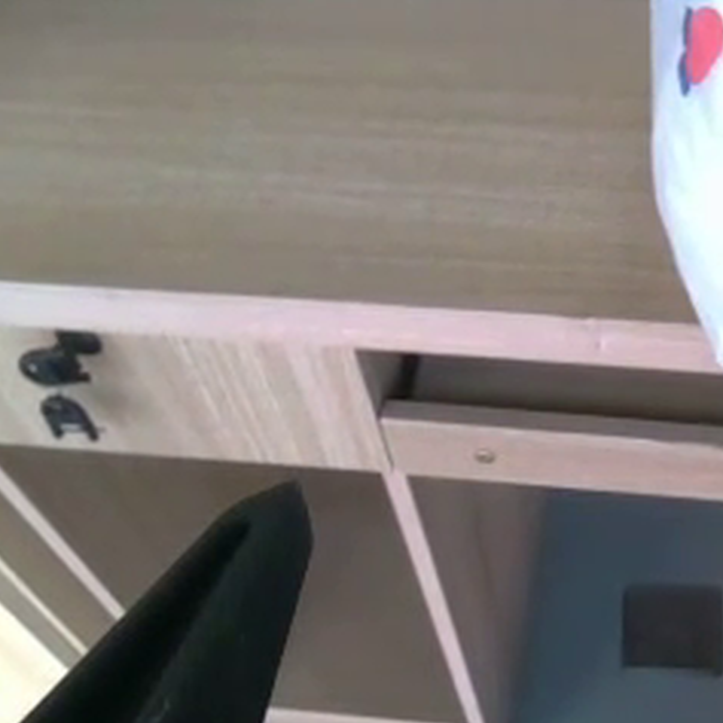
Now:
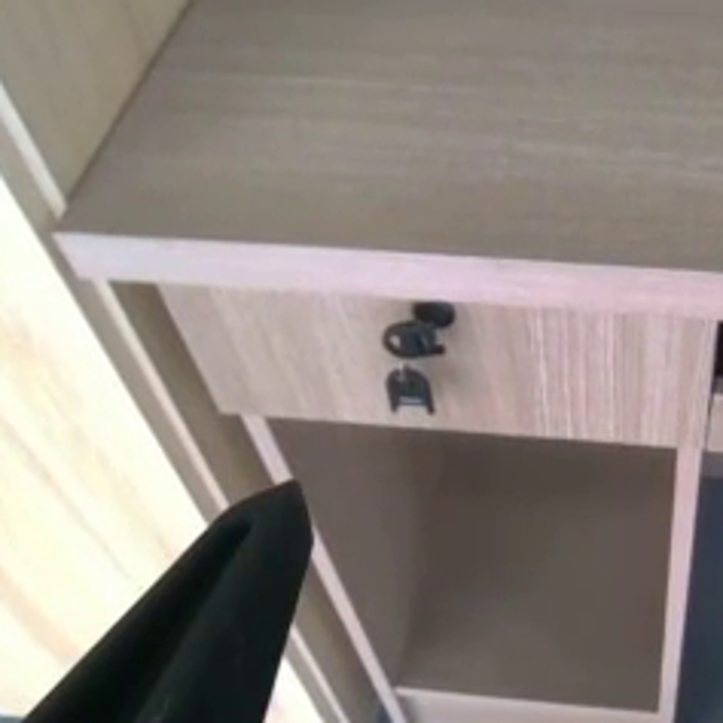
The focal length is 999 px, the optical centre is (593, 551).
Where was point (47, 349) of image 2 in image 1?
out of view
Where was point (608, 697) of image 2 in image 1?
[413, 710]
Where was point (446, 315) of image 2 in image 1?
[92, 343]
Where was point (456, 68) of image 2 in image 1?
[121, 92]
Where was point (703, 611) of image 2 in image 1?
[548, 622]
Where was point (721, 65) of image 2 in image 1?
[390, 85]
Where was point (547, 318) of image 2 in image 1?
[187, 344]
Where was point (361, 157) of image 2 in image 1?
[0, 184]
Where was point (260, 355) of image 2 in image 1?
out of view
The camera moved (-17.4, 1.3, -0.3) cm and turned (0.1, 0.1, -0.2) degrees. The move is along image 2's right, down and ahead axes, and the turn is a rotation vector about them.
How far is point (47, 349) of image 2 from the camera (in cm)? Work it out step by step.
Same point in image 1: out of view, so can't triangulate
Depth: about 51.5 cm
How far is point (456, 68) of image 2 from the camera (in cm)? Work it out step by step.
Same point in image 1: (121, 92)
Lens distortion: small
With the camera's turn undone = (121, 92) rotated by (-0.1, -0.1, 0.2) degrees = (121, 92)
Disparity in x = 121 - 456 = -335 px
Pixels from centre = 121 - 593 = -472 px
Depth = (focal length * move right - pixels from centre * move ahead) / disparity = (999 * (-17.4) - (-472) * (-0.3)) / (-335) = (-17382.6 - 141.6) / (-335) = -17524.2 / (-335) = 52.3 cm
